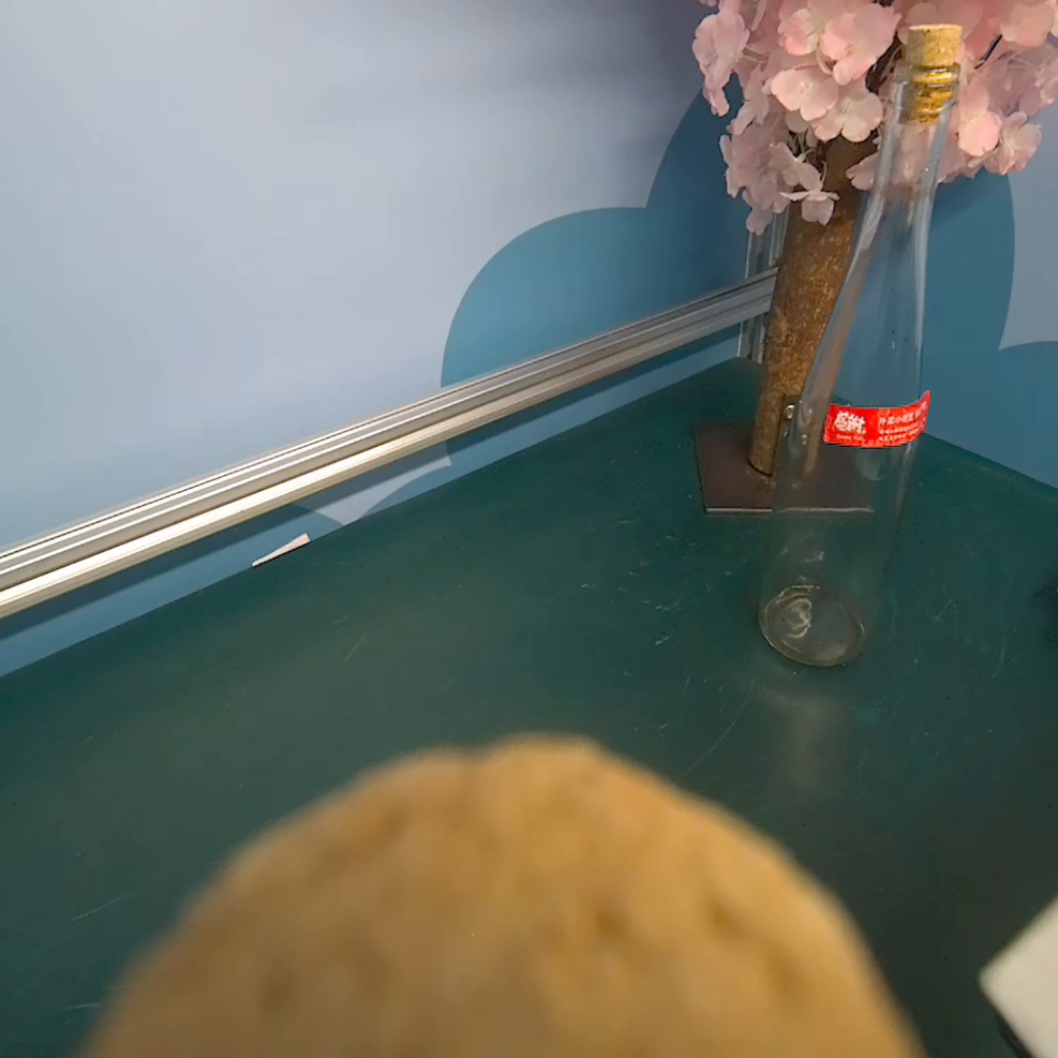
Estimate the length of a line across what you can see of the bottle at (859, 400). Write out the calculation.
Real span ≈ 33.9 cm
Edge pixels: (802, 661), (943, 25)
Span in the image = √((943 - 802)² + (661 - 25)²) = 651 px
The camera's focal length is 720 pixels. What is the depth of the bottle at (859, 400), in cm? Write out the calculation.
Depth = focal length · real span / span in the image = 720 · 33.9 / 651 = 37.5 cm
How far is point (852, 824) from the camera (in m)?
0.388
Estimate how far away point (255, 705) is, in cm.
45.6
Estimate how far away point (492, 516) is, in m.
0.612
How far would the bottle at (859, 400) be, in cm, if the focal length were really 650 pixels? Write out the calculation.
Depth = focal length · real span / span in the image = 650 · 33.9 / 651 = 33.8 cm
